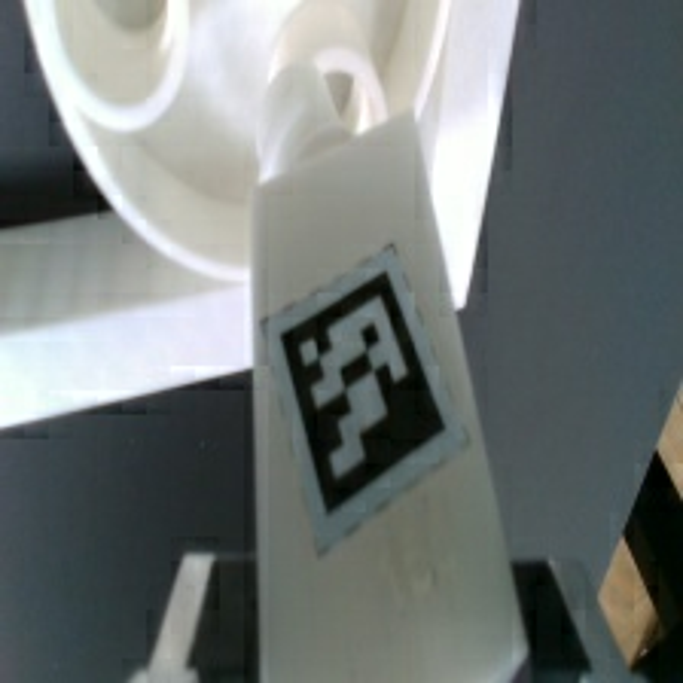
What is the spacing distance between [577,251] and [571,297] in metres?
0.02

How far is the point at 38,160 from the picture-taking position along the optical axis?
149mm

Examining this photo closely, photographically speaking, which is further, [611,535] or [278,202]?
[611,535]

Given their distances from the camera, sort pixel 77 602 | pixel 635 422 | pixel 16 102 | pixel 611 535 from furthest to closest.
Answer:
pixel 611 535
pixel 635 422
pixel 77 602
pixel 16 102

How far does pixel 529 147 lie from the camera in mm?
195

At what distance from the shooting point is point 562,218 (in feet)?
0.70

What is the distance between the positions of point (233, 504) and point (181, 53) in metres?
0.14

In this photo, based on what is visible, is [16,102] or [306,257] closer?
[306,257]

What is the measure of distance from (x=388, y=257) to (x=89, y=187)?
0.12 m

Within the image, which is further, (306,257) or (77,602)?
(77,602)

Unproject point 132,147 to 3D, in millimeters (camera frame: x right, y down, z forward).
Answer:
(-61, -30, 138)

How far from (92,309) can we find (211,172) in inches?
1.68

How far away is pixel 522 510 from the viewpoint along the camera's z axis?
11.93 inches

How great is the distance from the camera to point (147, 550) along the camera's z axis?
23.2 centimetres

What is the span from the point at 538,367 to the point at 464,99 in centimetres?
13.6

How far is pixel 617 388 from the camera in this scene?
27.8 cm

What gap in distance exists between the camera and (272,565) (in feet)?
0.23

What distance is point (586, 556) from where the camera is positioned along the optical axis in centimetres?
35.1

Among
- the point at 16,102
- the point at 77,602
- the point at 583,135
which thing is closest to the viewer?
the point at 16,102

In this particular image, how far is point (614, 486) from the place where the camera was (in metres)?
0.32

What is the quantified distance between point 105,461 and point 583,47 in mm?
213

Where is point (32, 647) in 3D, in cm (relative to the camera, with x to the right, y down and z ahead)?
(-15.6, 8.7, 23.8)

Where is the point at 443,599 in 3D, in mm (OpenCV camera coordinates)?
(14, 21, 68)
